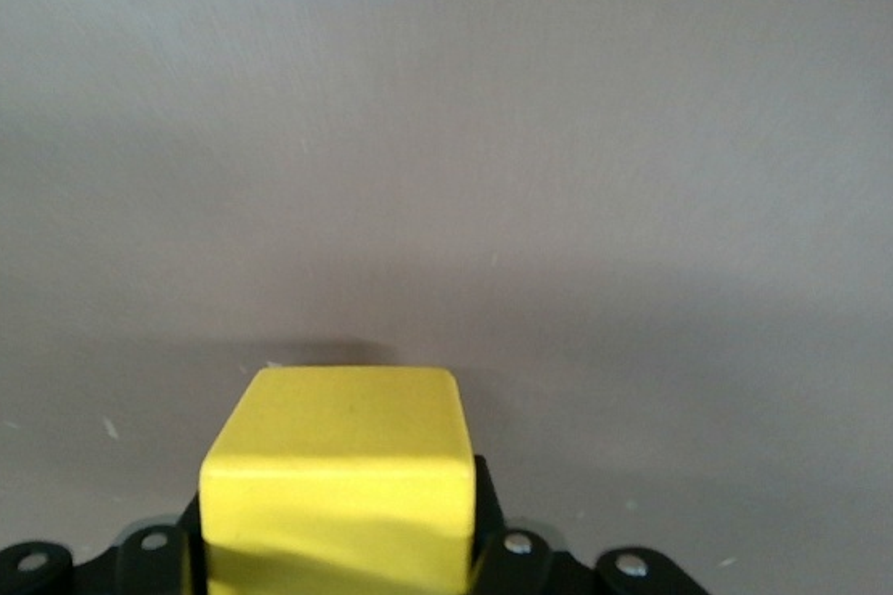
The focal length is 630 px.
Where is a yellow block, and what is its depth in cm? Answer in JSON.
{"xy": [338, 489], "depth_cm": 11.5}
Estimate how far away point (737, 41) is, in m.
0.16
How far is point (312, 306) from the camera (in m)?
0.18
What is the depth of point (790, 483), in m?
0.19
